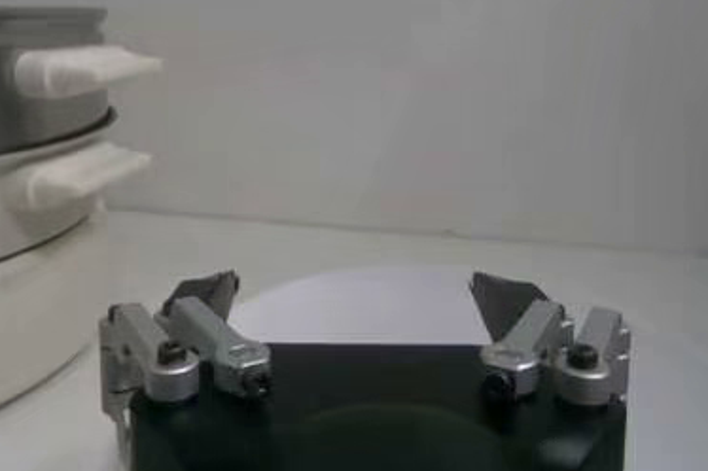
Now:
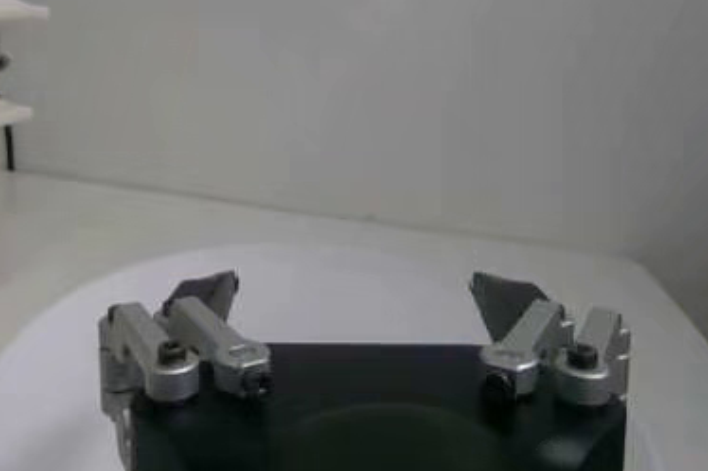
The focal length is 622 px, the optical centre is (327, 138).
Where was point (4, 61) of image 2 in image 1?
[112, 113]
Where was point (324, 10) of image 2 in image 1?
[394, 33]
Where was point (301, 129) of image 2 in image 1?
[378, 151]
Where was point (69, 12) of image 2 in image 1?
[145, 53]
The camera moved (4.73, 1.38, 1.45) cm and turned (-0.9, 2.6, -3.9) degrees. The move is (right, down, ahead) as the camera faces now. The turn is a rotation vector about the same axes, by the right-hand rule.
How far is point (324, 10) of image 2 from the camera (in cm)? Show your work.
Match in image 1: (394, 33)
Lens distortion: small
Corrected for the turn = (394, 33) rotated by (0.9, -2.6, 3.9) degrees = (373, 27)
Disparity in x = 373 - 324 = 49 px
Pixels from centre = 373 - 327 = 46 px
Depth = (focal length * move right - pixels from centre * move ahead) / disparity = (622 * 4.73 - 46 * 1.45) / 49 = (2942.06 - 66.7) / 49 = 2875.36 / 49 = 58.7 cm
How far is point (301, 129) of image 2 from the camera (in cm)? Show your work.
Match in image 1: (378, 151)
Lens distortion: small
Corrected for the turn = (378, 151) rotated by (0.9, -2.6, 3.9) degrees = (349, 144)
Disparity in x = 349 - 301 = 48 px
Pixels from centre = 349 - 327 = 22 px
Depth = (focal length * move right - pixels from centre * move ahead) / disparity = (622 * 4.73 - 22 * 1.45) / 48 = (2942.06 - 31.9) / 48 = 2910.16 / 48 = 60.6 cm
